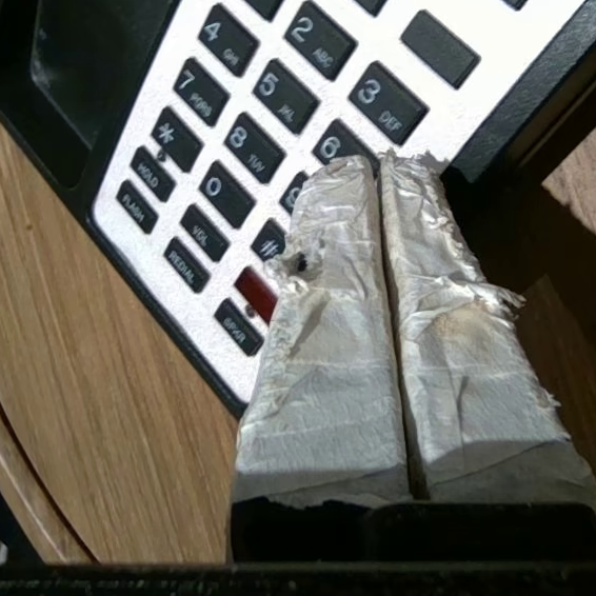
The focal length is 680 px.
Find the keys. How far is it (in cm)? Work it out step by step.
Location: (271, 91)
Opposite edges: (262, 73), (308, 119)
Size in the image = sqrt((308 - 262)^2 + (119 - 73)^2) = 65 px
Actual size ≈ 1.5 cm
Depth = focal length * actual size / size in the image = 680 * 1.5 / 65 = 15.7 cm
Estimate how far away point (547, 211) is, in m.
0.168
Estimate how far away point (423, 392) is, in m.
0.078
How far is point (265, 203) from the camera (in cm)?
16.1
